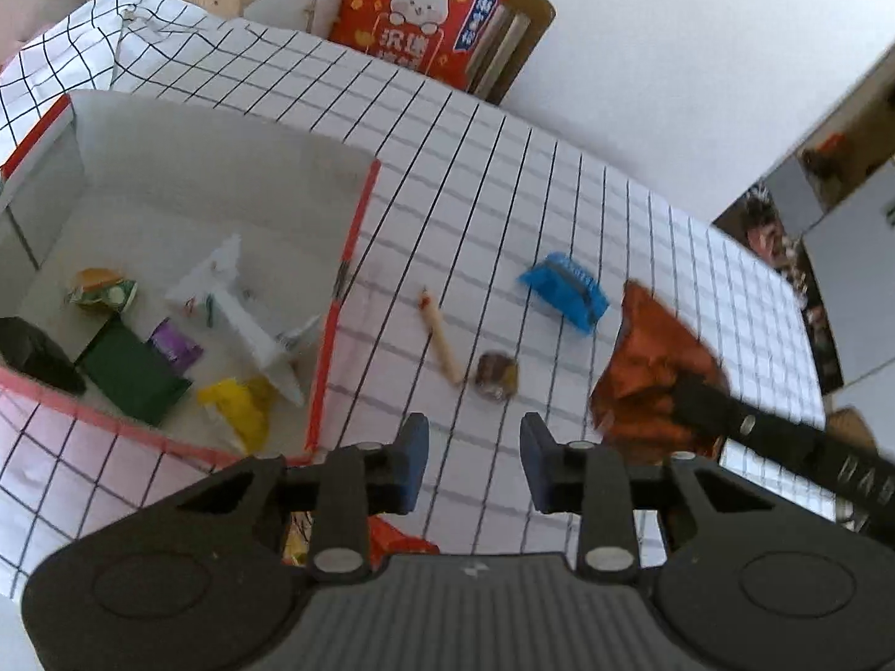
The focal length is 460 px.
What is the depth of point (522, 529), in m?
0.32
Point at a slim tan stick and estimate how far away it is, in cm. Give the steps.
Location: (429, 310)
Endpoints: (422, 290), (457, 384)
Size in the image = √((457 − 422)² + (384 − 290)²) = 100 px
Actual size ≈ 8.2 cm
Distance = focal length × actual size / size in the image = 460 × 8.2 / 100 = 37.7 cm
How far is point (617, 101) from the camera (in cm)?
111.2
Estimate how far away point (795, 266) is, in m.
2.16
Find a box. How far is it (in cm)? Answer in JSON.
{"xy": [133, 185], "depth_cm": 30.5}
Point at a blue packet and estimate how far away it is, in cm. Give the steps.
Location: (563, 282)
Endpoints: (538, 263), (602, 315)
Size in the image = √((602 − 538)² + (315 − 263)²) = 82 px
Actual size ≈ 7.8 cm
Distance = focal length × actual size / size in the image = 460 × 7.8 / 82 = 43.8 cm
